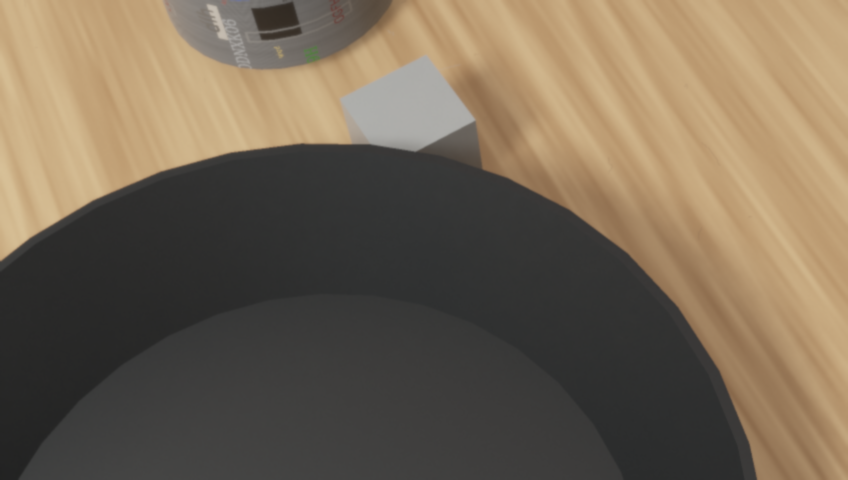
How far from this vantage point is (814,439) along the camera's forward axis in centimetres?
39.4

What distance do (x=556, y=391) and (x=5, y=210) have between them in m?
0.195

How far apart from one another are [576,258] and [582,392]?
4.0cm

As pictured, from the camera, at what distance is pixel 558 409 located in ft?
1.325

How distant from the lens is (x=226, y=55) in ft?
1.576

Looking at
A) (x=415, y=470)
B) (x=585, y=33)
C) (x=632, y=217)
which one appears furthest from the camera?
(x=585, y=33)

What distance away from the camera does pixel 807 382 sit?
1.324ft

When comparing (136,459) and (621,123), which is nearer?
(136,459)

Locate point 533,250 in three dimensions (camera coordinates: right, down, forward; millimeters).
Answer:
(31, 3, 399)

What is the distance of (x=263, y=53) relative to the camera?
1.557 ft

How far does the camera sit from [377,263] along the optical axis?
1.396 ft

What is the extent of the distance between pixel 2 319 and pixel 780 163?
239 millimetres

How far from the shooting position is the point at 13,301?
40.6cm

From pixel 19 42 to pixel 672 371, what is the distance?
273mm

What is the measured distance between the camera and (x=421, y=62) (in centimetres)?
44.3

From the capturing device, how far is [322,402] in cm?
41.4

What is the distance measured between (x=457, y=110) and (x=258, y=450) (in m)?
0.118

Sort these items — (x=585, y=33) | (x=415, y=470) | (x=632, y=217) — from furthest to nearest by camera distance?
(x=585, y=33) → (x=632, y=217) → (x=415, y=470)

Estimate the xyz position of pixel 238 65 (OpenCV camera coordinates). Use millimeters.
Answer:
(-63, -59, 483)

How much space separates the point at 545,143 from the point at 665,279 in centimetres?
6.3

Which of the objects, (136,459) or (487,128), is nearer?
(136,459)

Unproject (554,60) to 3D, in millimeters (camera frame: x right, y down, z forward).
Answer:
(44, -60, 477)
